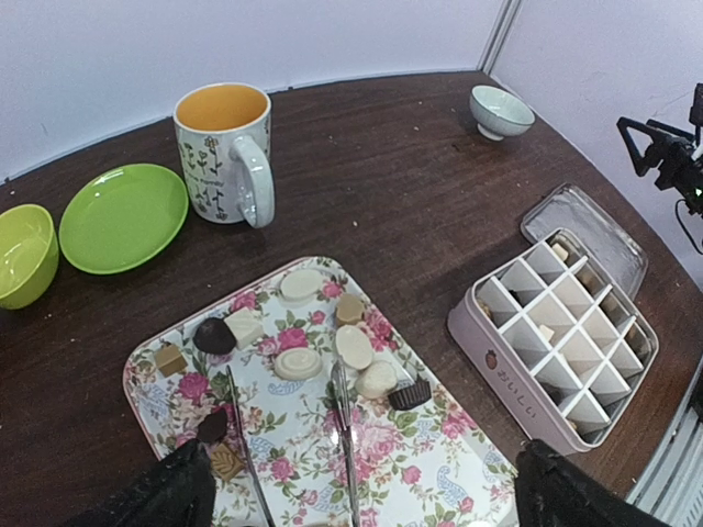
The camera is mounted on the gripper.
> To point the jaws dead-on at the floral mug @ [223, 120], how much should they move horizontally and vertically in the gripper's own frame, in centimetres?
In the gripper frame, pointing the fingers straight at the floral mug @ [223, 120] calls for a shift of 14.0 centimetres to the left and 9.0 centimetres up.
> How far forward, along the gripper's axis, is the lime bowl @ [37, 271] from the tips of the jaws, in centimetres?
Projected onto the approach axis, the distance from the fingertips to the lime bowl @ [37, 271] comes to 15.7 centimetres.
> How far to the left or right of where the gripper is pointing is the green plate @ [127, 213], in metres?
With respect to the gripper tips, the lateral displacement of the green plate @ [127, 213] is 0.256 metres to the left.
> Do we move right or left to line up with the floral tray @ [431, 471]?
In the photo, the floral tray @ [431, 471] is found to the right of the gripper.
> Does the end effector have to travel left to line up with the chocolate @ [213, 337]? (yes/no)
Yes.
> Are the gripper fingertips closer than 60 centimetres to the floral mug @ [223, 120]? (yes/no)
Yes.
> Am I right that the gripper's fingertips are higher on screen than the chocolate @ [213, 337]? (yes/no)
No.
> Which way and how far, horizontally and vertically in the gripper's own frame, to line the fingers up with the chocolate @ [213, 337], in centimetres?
The in-plane displacement from the gripper axis to the chocolate @ [213, 337] amounts to 11.9 centimetres to the left and 7.2 centimetres down.
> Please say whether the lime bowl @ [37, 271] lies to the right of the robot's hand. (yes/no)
No.
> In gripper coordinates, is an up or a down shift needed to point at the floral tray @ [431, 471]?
To aim directly at the floral tray @ [431, 471], the end effector must shift, in its own frame, down.
